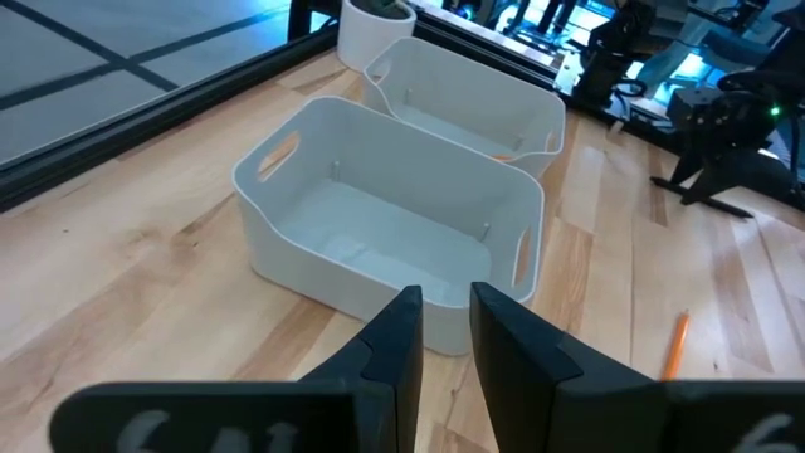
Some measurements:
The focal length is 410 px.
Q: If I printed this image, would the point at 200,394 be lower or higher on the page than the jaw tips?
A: lower
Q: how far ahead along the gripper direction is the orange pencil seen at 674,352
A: about 0.188 metres
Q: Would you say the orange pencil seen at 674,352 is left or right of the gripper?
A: right
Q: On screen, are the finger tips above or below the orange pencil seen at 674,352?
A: above
